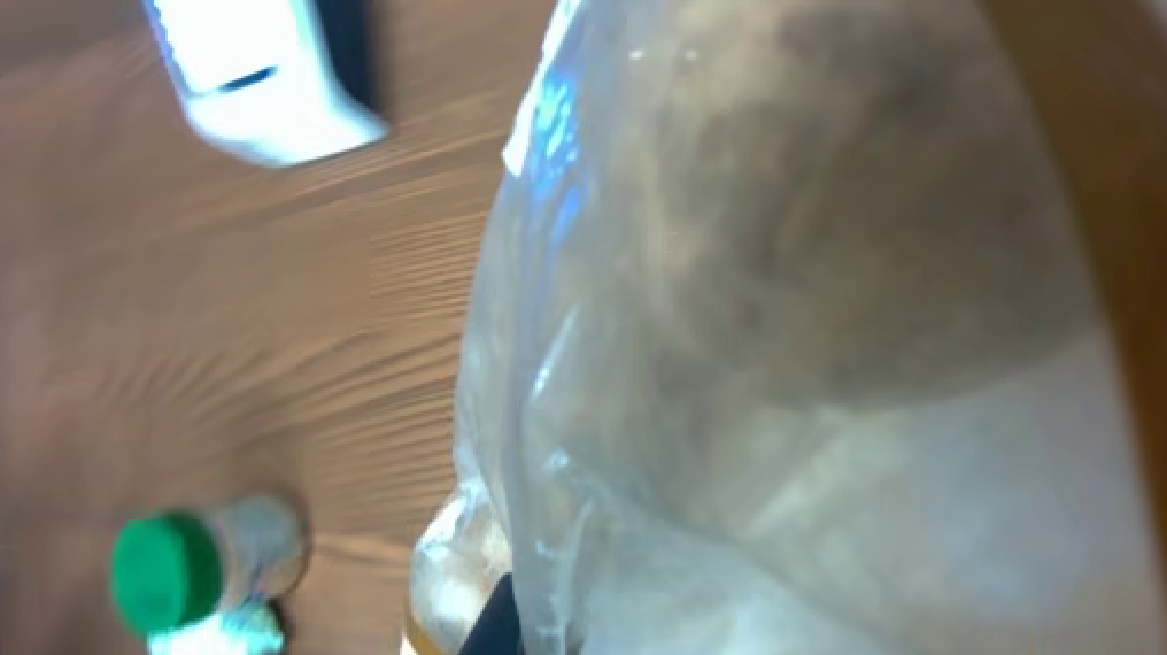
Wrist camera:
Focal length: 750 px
Measured across, the jar at (205, 561) comes to 5.5 cm.
